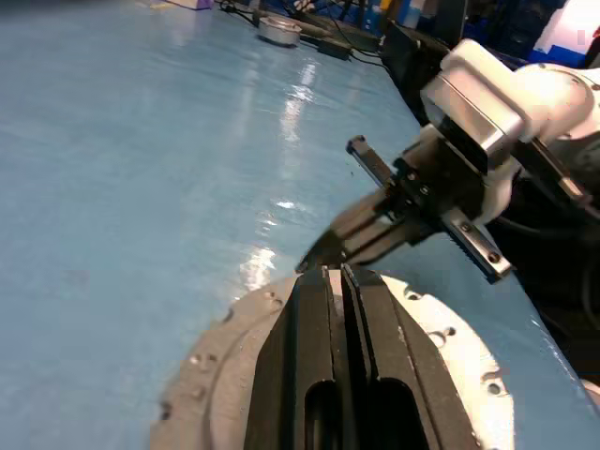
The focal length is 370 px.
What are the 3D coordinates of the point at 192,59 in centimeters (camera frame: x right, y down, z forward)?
(-14.1, -22.5, 48.5)

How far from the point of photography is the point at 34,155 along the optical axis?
247mm

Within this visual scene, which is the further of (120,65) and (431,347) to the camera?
(120,65)

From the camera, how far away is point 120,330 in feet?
0.559

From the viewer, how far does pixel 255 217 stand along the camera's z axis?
255 mm

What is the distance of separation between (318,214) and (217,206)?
7.7cm

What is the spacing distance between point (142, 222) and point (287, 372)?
0.186 meters

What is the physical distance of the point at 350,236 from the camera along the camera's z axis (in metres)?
0.202

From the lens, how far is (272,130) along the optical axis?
0.380 m

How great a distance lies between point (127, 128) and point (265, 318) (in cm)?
26.1

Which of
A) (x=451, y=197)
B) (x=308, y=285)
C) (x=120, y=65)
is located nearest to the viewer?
(x=308, y=285)

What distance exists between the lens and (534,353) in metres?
0.239

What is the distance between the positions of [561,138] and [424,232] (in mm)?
119

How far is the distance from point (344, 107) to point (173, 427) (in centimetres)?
49.0

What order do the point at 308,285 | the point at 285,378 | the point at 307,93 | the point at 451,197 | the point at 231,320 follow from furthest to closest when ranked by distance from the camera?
1. the point at 307,93
2. the point at 451,197
3. the point at 231,320
4. the point at 308,285
5. the point at 285,378

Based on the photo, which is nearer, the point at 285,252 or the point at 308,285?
the point at 308,285

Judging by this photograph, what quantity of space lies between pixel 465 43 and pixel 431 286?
6.13 inches

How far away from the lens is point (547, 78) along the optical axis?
0.214m

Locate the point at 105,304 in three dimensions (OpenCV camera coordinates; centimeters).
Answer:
(-9.4, 3.6, 17.8)

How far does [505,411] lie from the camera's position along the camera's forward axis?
0.089m

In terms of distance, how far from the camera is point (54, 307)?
17.0 cm

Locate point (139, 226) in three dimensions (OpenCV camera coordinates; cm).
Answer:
(-9.6, -0.2, 22.1)

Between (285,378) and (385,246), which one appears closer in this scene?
(285,378)
